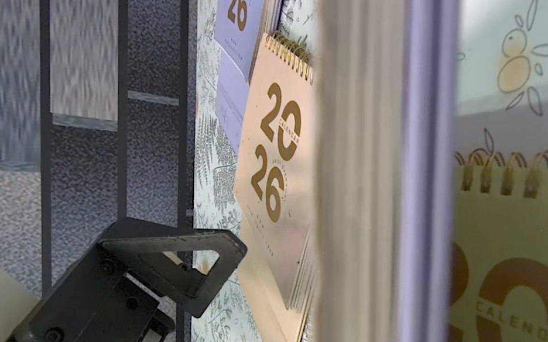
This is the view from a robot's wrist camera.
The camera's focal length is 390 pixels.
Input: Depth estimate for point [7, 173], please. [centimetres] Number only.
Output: 65
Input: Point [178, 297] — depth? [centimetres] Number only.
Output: 24
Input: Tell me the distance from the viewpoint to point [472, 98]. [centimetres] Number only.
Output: 14
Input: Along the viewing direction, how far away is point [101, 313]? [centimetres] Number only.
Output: 22
